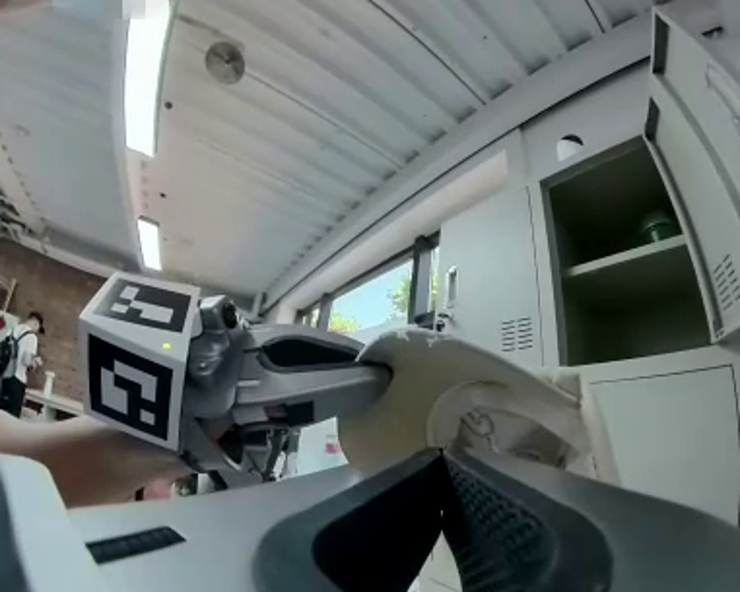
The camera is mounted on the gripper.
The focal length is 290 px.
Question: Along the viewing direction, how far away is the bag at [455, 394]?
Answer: ~8.1 in

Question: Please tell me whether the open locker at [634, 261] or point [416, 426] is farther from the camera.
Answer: The open locker at [634, 261]

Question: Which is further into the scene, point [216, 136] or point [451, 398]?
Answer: Point [216, 136]

